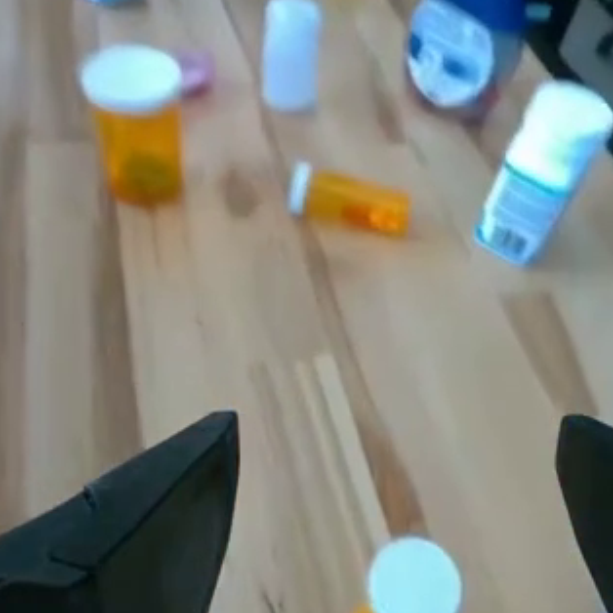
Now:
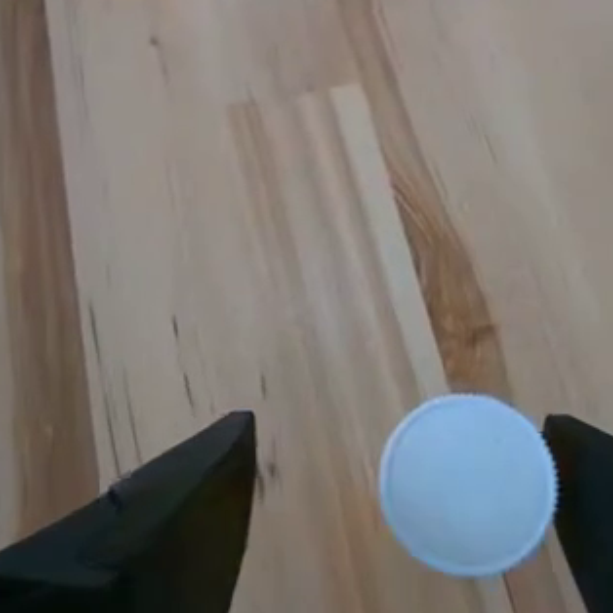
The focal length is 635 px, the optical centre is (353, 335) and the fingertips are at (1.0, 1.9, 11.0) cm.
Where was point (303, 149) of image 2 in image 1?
[297, 395]
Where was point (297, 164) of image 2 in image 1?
[293, 405]
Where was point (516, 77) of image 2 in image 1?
[431, 356]
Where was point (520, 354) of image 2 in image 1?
[438, 532]
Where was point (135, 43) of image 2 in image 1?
[186, 321]
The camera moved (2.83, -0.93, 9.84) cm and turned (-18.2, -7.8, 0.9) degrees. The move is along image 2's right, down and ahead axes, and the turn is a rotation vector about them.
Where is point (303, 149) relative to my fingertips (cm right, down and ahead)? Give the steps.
In image 1: (297, 395)
Lens distortion: small
With the camera's turn undone = (297, 395) rotated by (18.2, 7.8, -0.9) degrees = (383, 191)
Disparity in x = 383 - 303 = 80 px
Pixels from centre = 383 - 353 = 30 px
Depth = (focal length · move right - pixels from centre · move ahead) / disparity = (635 · 2.83 - 30 · 9.84) / 80 = (1797.05 - 295.2) / 80 = 1501.85 / 80 = 18.8 cm
Right of the camera = (x - centre x) · depth / focal length = (303 - 353) · 18.8 / 635 = -1.5 cm
Down from the camera = (y - centre y) · depth / focal length = (149 - 335) · 18.8 / 635 = -5.5 cm
Offset = (right, down, depth) - fingertips = (-1.5, -5.5, 18.8) - (1.0, 1.9, 11.0) = (-2.5, -7.4, 7.8) cm
Would the fingertips close on that exact spot? no
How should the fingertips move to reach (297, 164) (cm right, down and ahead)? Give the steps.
In image 1: (293, 405)
Lens distortion: small
With the camera's turn undone = (293, 405) rotated by (18.2, 7.8, -0.9) degrees = (380, 201)
Disparity in x = 380 - 297 = 83 px
Pixels from centre = 380 - 353 = 27 px
Depth = (focal length · move right - pixels from centre · move ahead) / disparity = (635 · 2.83 - 27 · 9.84) / 83 = (1797.05 - 265.68) / 83 = 1531.37 / 83 = 18.5 cm
Right of the camera = (x - centre x) · depth / focal length = (297 - 353) · 18.5 / 635 = -1.6 cm
Down from the camera = (y - centre y) · depth / focal length = (164 - 335) · 18.5 / 635 = -5.0 cm
Offset = (right, down, depth) - fingertips = (-1.6, -5.0, 18.5) - (1.0, 1.9, 11.0) = (-2.6, -6.9, 7.5) cm
Would the fingertips close on that exact spot? no
